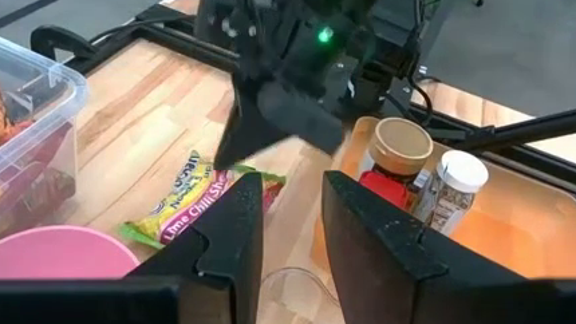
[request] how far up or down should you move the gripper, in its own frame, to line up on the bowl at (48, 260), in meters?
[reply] down 0.175 meters
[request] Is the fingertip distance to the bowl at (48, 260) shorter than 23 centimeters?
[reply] no
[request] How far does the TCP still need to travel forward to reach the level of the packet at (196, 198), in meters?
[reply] 0.294 meters
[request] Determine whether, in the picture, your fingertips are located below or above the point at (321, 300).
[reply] above
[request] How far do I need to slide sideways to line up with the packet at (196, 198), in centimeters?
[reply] left 7.5 centimeters
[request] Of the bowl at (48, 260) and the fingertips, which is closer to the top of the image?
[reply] the fingertips
